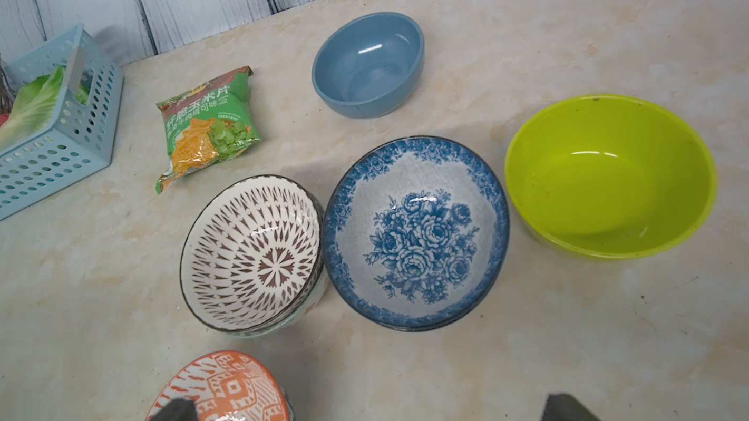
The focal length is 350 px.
Question: Along the tool's pointing axis, how far past the tip is the blue-floral bowl at column 416, row 224? Roughly is fine. Spell it out.
Answer: Six inches.

Question: Along the approach direction, how far must the gripper still advance to reach the lime-green bowl at column 609, row 165? Roughly is fine. Spell it out.
Answer: Seven inches.

Question: The lime-green bowl at column 609, row 165 sits on which side of the fingers, left or right?
Answer: Right.

Question: For the next grasp on the blue-floral bowl at column 416, row 224, shift left or shift right?
Answer: Right.

